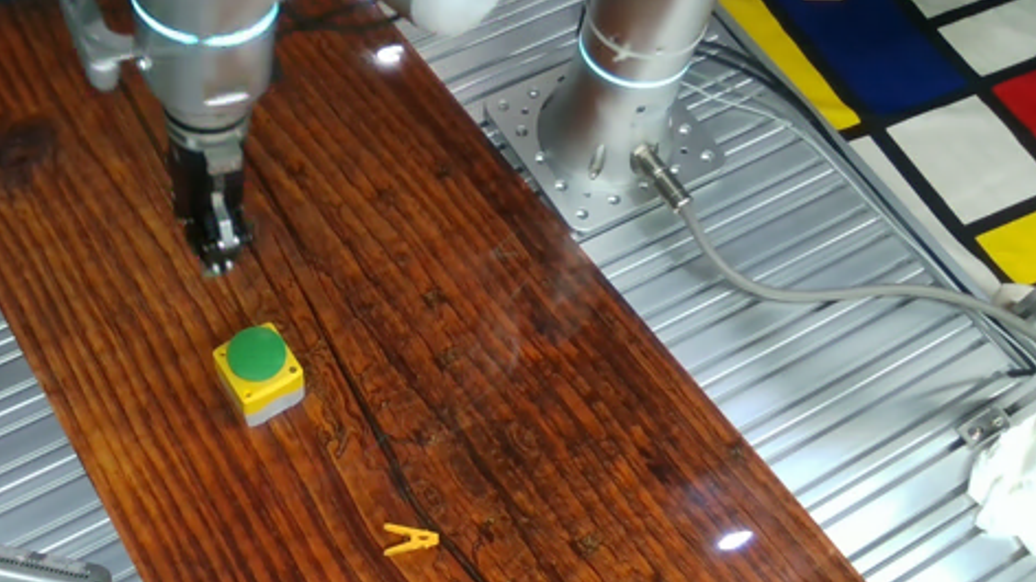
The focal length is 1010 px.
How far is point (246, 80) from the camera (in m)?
0.720
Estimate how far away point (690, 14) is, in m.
0.990
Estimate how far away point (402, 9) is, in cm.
67.1
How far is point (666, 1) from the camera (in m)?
0.973
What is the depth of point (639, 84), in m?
1.074
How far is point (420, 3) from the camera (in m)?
0.650
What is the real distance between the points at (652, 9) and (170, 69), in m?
0.518
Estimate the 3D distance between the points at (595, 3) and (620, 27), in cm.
4.3
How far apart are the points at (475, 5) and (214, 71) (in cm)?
18.3
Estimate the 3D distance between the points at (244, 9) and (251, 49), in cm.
3.9
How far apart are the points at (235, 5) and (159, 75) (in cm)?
9.1
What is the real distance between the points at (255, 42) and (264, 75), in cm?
4.1
